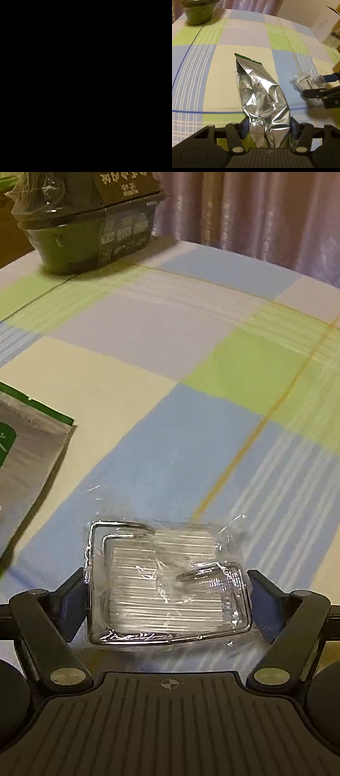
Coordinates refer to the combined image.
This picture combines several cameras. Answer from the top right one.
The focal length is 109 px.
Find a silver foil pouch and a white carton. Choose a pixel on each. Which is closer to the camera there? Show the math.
Silver foil pouch: at (261, 94), depth: about 14.2 cm
White carton: at (331, 29), depth: about 37.9 cm
Compare the depths: 14.2 < 37.9
Closer to the camera: silver foil pouch
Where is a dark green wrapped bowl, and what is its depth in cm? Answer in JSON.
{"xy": [198, 12], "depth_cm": 19.7}
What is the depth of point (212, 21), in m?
0.273
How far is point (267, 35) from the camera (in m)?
0.315
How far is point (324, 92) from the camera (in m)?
0.177
